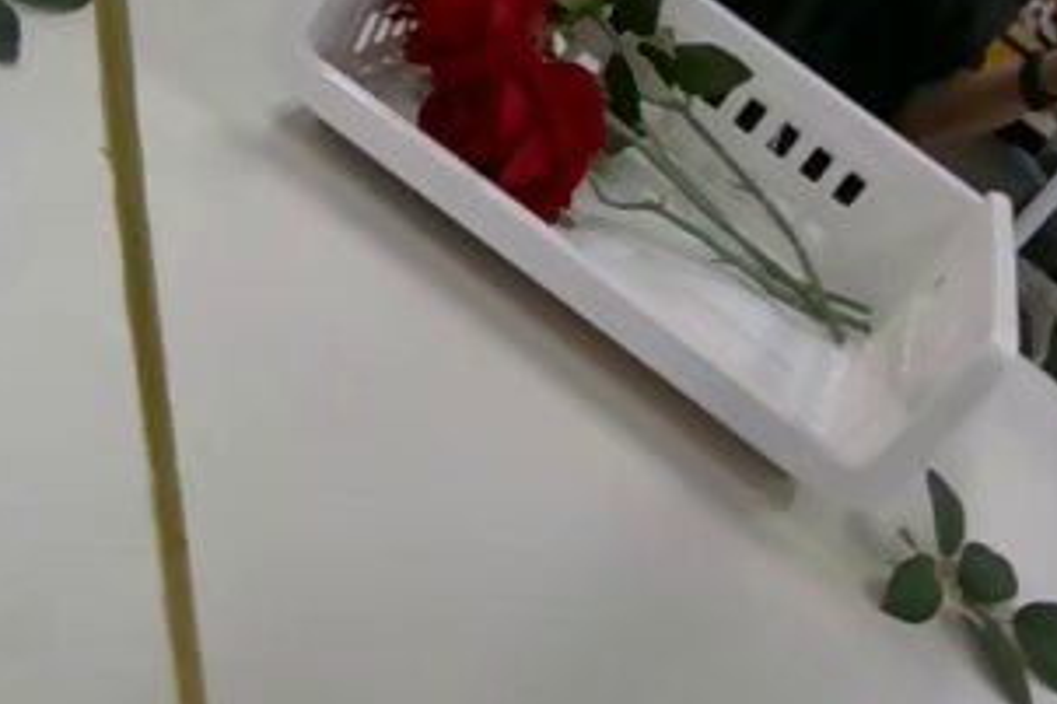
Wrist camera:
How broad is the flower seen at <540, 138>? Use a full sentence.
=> A gripper closing on the flower seen at <540, 138> needs an opening of about 0.074 m.
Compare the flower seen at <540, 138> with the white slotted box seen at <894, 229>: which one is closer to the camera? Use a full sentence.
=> Of the flower seen at <540, 138> and the white slotted box seen at <894, 229>, nearest the camera position is the flower.
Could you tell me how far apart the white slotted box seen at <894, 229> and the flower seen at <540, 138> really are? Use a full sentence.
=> The distance of the white slotted box seen at <894, 229> from the flower seen at <540, 138> is about 0.277 m.
